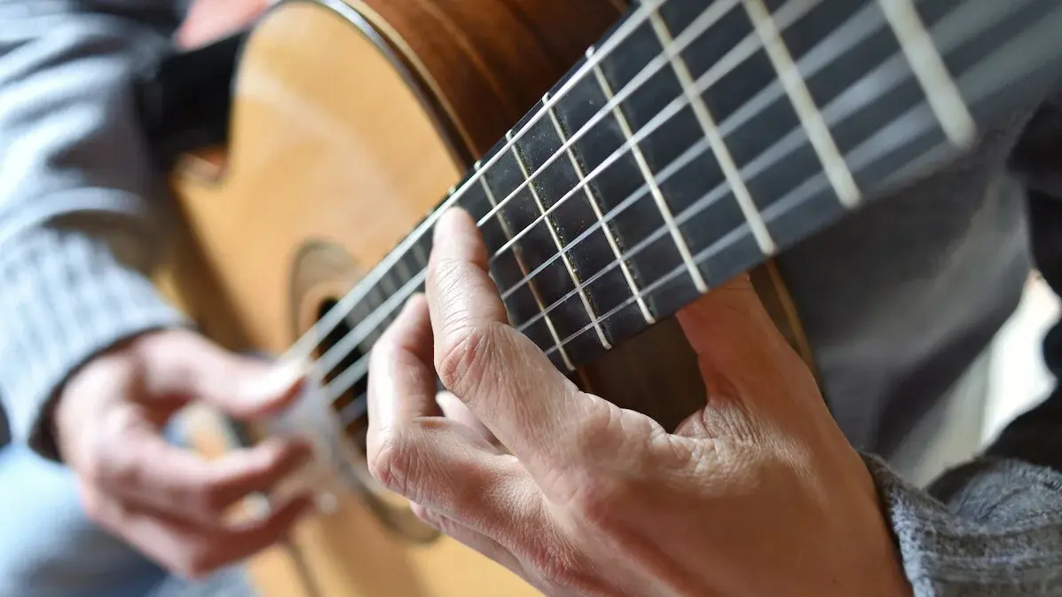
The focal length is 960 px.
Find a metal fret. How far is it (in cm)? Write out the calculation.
Pixel: (715, 139)
Opposite edges: (653, 11), (770, 254)
Size in pixels = sqrt((770 - 653)^2 + (254 - 11)^2) = 270 px
Actual size ≈ 5.5 cm
Depth = focal length * actual size / size in pixels = 960 * 5.5 / 270 = 19.6 cm
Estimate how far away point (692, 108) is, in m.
0.20
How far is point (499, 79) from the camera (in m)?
0.29
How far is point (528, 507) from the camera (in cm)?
24.7
